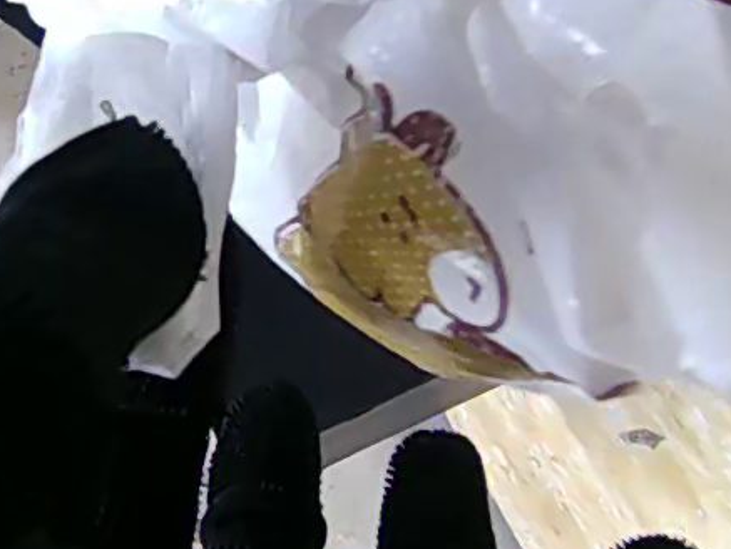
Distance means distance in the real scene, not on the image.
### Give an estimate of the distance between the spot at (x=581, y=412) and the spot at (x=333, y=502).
Approximately 24.4 centimetres.

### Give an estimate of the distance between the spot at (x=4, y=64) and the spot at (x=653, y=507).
Approximately 60.7 centimetres.

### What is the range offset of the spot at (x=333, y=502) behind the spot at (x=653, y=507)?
Approximately 22.0 centimetres.

